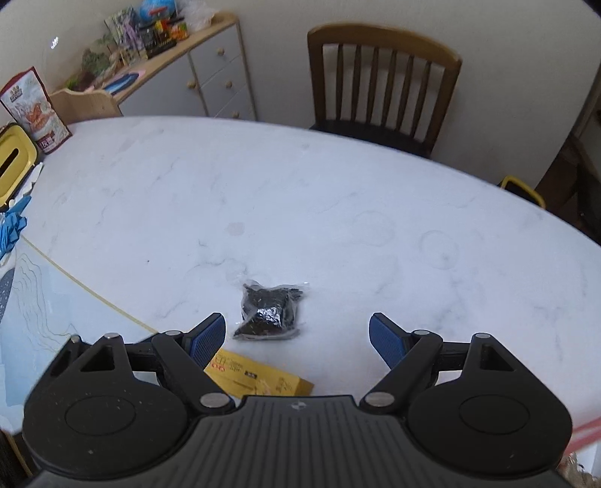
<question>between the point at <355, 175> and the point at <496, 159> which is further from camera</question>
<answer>point at <496, 159></answer>
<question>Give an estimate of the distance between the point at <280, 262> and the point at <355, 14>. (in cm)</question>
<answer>85.0</answer>
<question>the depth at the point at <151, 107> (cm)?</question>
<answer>56.6</answer>
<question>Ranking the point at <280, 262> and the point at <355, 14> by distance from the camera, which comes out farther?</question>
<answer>point at <355, 14></answer>
